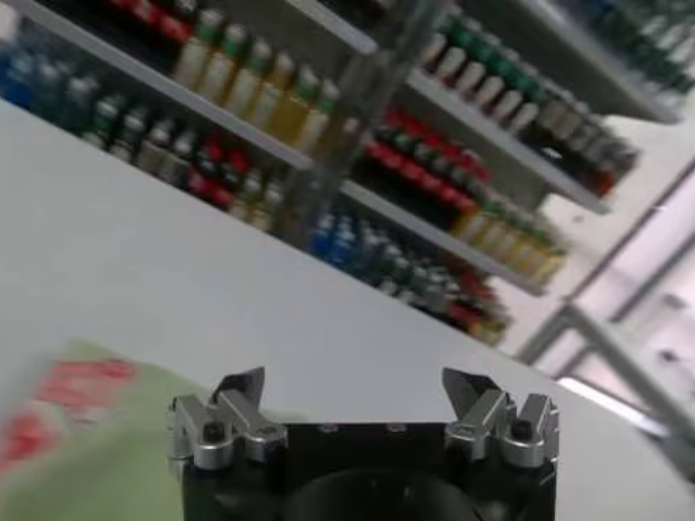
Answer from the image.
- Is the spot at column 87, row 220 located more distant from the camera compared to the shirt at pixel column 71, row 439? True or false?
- True
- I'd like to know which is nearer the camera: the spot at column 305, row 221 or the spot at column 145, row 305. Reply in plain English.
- The spot at column 145, row 305, I think.
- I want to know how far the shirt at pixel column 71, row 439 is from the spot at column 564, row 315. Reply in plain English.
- roughly 158.3cm
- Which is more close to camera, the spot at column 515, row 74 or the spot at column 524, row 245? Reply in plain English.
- That's the spot at column 515, row 74.
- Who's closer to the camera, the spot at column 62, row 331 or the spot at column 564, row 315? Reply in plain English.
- It's the spot at column 62, row 331.
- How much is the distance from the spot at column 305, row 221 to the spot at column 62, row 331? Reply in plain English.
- I get 106.8cm.
